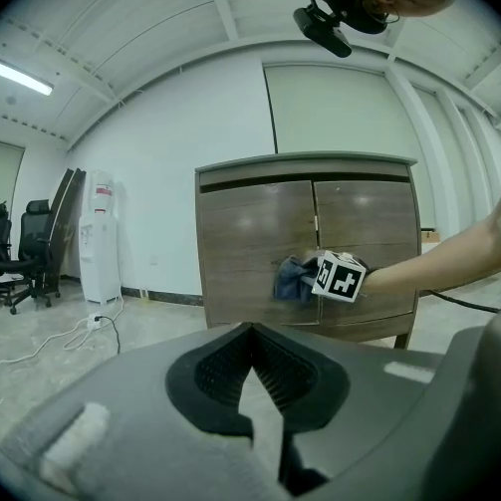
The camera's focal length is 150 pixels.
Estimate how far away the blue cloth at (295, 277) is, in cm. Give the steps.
Physical size ≈ 11.7 cm
Edges: (291, 300), (299, 260)
Apparent size = √((299 - 291)² + (300 - 260)²) = 41 px
Depth = focal length · physical size / apparent size = 150 · 11.7 / 41 = 42.8 cm
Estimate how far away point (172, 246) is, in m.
1.147
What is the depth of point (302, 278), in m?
0.395
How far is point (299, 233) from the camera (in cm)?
42.1
